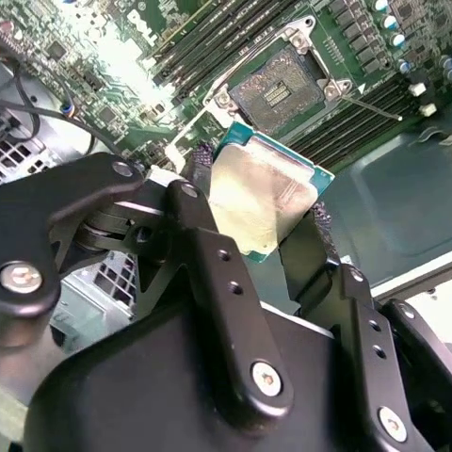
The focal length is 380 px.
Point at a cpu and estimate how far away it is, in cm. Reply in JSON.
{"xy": [258, 202], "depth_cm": 14.6}
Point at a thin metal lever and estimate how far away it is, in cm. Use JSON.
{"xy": [388, 113], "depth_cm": 30.1}
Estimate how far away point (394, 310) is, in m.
0.11
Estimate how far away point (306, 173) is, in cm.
14.2
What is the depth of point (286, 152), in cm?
14.0
